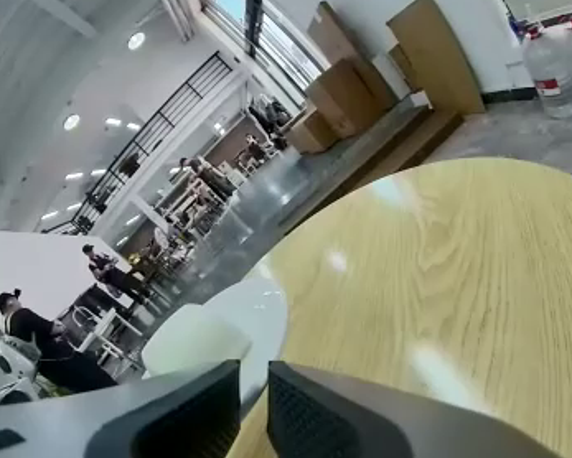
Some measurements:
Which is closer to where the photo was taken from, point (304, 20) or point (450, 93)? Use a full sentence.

When point (304, 20) and point (450, 93) are compared by distance to the camera, the closer is point (450, 93).

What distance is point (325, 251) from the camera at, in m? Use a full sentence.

From where the picture was taken, point (325, 251) is about 0.38 m away.

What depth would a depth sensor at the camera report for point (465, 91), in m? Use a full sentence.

The range from the camera to point (465, 91) is 1.69 m.

